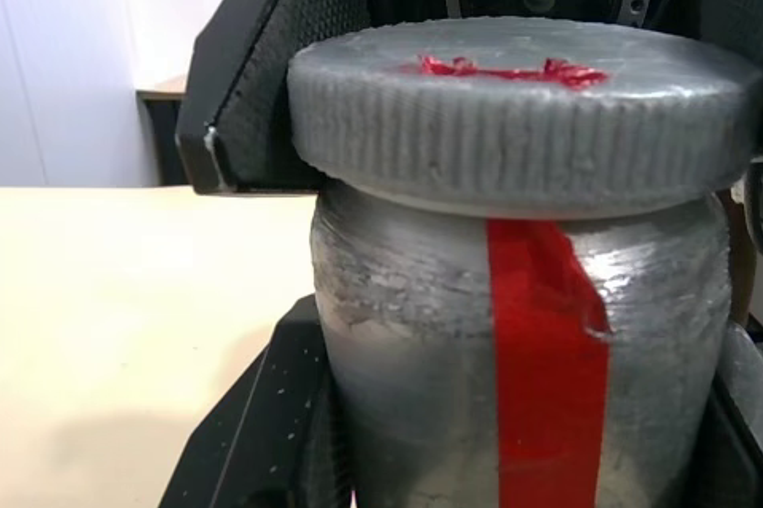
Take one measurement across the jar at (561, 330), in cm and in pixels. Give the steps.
Real size ≈ 4.1 cm
Edge pixels: (324, 330), (722, 330)
Size in pixels = 722 − 324 = 398 px
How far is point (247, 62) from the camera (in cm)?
6.3
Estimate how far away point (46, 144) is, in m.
0.879
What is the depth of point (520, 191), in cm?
5.3
